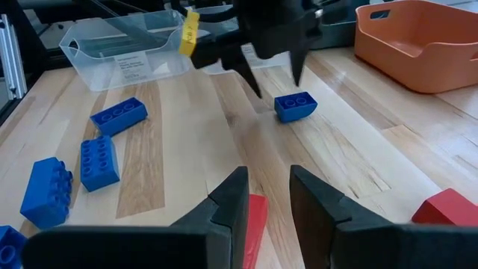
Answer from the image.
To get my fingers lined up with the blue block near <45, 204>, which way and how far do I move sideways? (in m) 0.182 m left
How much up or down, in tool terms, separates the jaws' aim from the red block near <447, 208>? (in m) 0.062 m down
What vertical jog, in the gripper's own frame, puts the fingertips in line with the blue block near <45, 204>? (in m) 0.072 m down
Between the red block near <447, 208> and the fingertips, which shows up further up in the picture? the fingertips
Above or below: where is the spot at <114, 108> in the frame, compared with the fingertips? above
